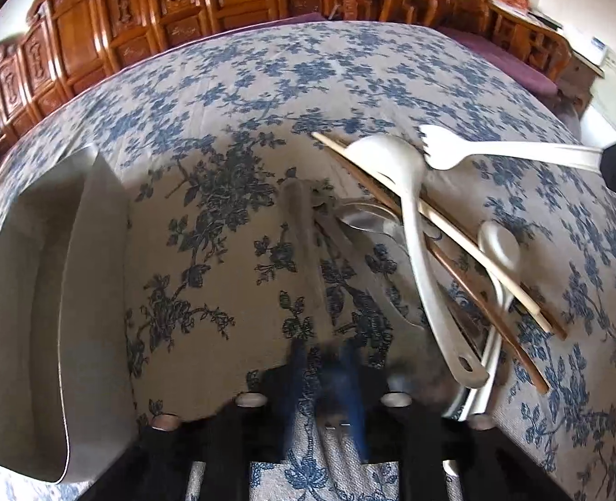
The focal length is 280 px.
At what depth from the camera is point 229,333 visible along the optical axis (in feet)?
0.437

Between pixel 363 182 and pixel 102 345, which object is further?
pixel 363 182

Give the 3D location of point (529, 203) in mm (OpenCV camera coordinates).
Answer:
(175, -43, 171)

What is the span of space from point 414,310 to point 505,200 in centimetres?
12.3

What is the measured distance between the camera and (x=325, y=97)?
243 millimetres

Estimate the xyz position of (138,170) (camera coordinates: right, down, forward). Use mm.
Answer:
(-148, -73, 206)

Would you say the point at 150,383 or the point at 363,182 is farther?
the point at 363,182

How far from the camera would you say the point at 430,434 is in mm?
57

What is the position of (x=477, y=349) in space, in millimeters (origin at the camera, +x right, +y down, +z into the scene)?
(87, 49, 119)

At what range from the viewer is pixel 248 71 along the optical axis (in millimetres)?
293

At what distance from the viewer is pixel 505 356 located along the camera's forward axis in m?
0.117

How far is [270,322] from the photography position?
0.444 ft

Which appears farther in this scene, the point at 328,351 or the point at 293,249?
the point at 293,249

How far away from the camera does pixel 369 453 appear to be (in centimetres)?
5.9

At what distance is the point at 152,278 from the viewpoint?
152 mm

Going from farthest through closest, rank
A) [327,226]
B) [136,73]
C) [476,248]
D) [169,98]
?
1. [136,73]
2. [169,98]
3. [327,226]
4. [476,248]

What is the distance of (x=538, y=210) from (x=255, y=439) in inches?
9.46

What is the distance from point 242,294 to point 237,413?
0.260 ft

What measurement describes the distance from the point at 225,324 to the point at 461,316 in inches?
4.87

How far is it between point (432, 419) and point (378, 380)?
26 millimetres

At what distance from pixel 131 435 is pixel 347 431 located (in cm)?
10.8

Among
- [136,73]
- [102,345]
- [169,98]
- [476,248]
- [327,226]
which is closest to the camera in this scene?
[102,345]

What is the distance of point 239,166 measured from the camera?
195mm
